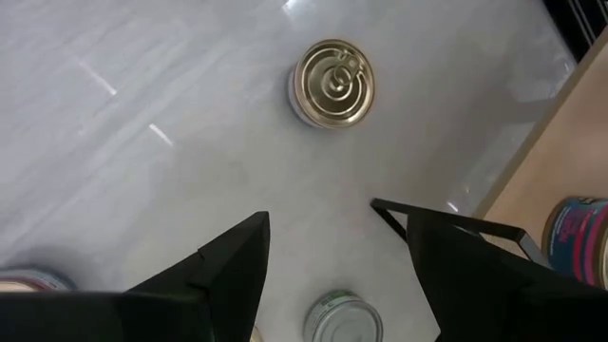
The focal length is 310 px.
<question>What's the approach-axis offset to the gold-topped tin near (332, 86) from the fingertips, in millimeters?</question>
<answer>~212 millimeters</answer>
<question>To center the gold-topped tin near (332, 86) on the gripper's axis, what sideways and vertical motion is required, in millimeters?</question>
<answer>14 millimeters to the right and 33 millimeters up</answer>
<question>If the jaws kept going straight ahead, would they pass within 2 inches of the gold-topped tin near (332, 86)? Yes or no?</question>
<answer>yes</answer>
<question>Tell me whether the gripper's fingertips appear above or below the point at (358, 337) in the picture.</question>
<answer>above</answer>
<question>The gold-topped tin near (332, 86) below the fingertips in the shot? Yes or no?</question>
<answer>no</answer>
